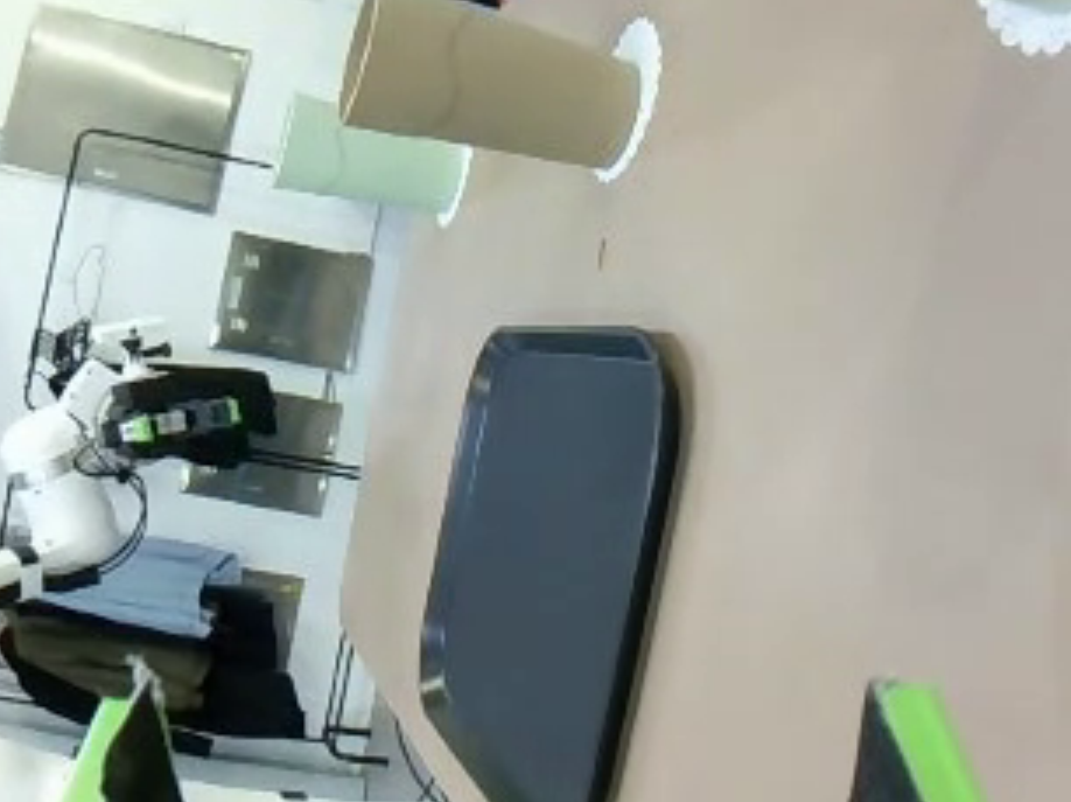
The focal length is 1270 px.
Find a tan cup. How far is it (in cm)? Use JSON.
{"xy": [439, 68], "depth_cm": 65.1}
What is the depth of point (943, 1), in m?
0.416
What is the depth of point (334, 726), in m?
4.422
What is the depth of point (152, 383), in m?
1.280
